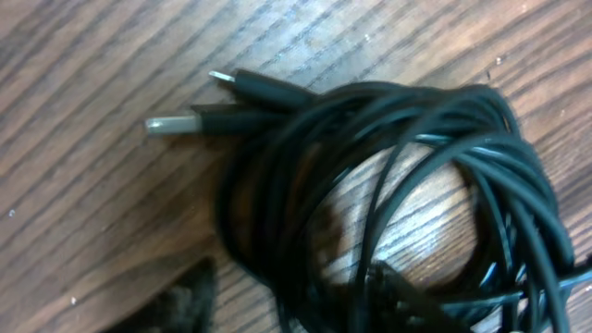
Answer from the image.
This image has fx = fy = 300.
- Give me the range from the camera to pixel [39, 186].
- ~9.9 centimetres.
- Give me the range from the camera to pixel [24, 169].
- ~9.8 centimetres.
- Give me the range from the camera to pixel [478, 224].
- ~11.2 centimetres.
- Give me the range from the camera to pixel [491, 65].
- ~10.2 centimetres.
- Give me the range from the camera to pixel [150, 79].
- ~9.6 centimetres.
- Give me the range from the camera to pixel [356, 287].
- ~9.6 centimetres.
